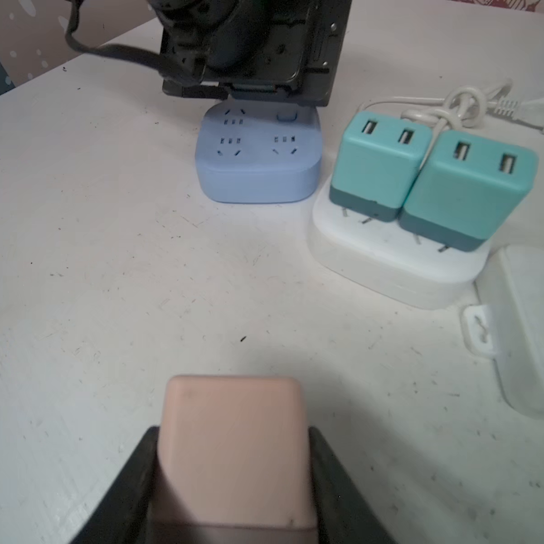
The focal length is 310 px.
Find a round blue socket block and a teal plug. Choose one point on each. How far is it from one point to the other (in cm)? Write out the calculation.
Round blue socket block: pixel (260, 140), depth ≈ 22.6 cm
Teal plug: pixel (384, 144), depth ≈ 15.0 cm
Gap in the image plane ≈ 6.2 cm
Depth gap = 22.6 - 15.0 = 7.6 cm
Straight-line distance = √(gap in the image plane² + depth gap²) = √(6.2² + 7.6²) = 9.8 cm
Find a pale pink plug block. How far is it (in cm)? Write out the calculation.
Position in the image: (233, 493)
Opposite edges: (157, 459), (309, 459)
Apparent size = 309 - 157 = 152 px
Real size ≈ 3.8 cm
Distance from the camera = focal length · real size / apparent size = 310 · 3.8 / 152 = 7.8 cm
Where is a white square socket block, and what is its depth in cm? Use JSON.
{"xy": [393, 261], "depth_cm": 16.7}
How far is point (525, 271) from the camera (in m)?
0.155
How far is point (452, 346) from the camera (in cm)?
16.8
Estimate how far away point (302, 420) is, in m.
0.082
